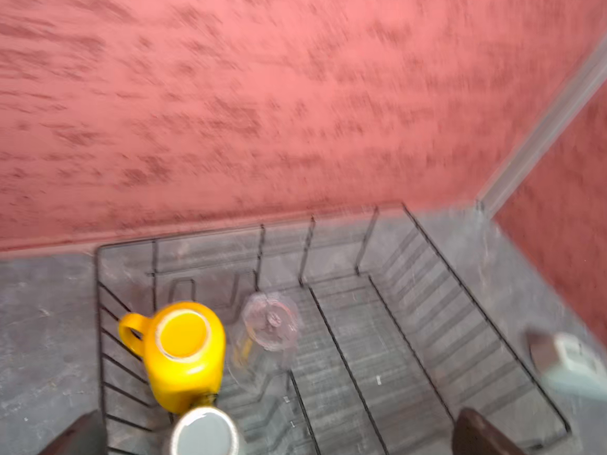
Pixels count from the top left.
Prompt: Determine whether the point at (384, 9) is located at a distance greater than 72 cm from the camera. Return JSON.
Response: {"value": false}

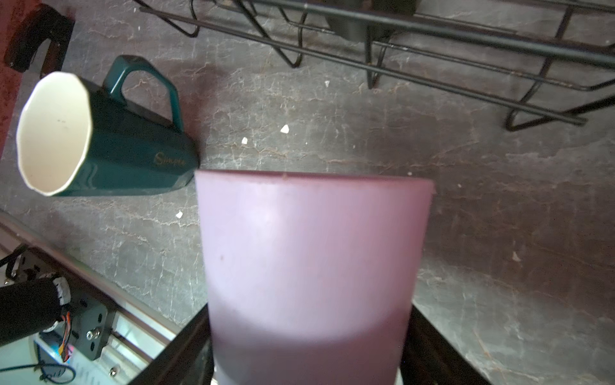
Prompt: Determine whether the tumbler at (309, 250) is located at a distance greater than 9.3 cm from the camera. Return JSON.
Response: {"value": false}

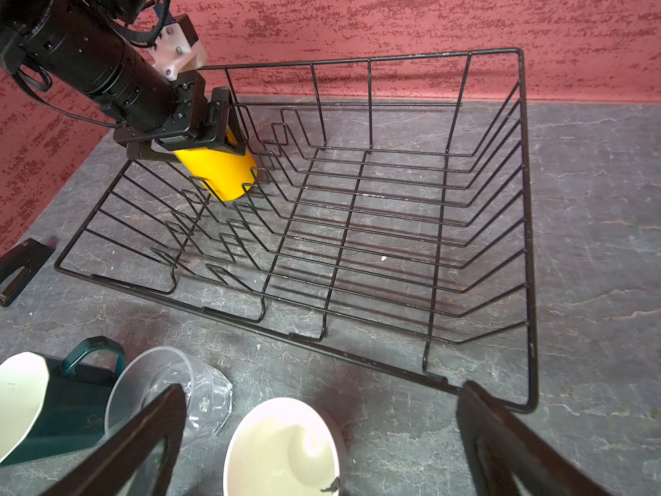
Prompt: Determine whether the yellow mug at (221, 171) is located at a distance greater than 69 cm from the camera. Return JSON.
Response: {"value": false}

